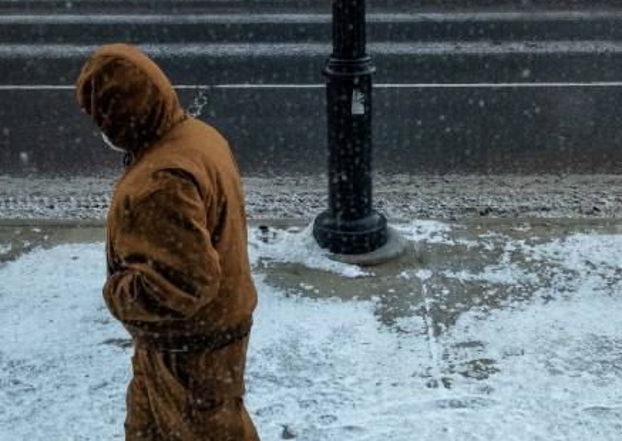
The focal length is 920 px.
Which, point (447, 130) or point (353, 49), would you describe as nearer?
point (353, 49)

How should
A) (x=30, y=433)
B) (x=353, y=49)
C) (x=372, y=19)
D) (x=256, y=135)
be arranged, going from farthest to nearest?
(x=372, y=19) > (x=256, y=135) > (x=353, y=49) > (x=30, y=433)

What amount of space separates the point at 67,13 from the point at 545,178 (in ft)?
24.7

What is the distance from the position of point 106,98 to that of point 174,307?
0.61 m

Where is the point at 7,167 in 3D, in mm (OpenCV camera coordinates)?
(-2310, -412, 7154)

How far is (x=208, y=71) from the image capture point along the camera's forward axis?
9.30 meters

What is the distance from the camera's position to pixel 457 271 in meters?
5.11

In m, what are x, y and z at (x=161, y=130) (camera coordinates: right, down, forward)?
(-0.43, -0.26, 2.68)

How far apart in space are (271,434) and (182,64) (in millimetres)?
6339

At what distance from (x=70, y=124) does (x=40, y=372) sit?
412cm

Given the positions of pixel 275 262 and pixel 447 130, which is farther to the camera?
pixel 447 130

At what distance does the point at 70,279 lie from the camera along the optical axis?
5.13 m

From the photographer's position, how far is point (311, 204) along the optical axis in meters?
6.36

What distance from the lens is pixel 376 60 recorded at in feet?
31.5

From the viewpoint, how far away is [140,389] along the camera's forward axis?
301 cm

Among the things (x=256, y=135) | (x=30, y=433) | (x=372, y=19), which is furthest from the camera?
(x=372, y=19)

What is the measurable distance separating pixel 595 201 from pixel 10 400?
399 centimetres

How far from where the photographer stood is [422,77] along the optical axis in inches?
357

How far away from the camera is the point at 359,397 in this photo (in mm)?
4046

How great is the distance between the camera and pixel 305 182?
267 inches

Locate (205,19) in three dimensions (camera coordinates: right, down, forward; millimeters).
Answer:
(-1308, -2514, 11475)

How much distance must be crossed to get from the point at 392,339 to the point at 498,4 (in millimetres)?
8456

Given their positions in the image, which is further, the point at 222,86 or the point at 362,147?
the point at 222,86
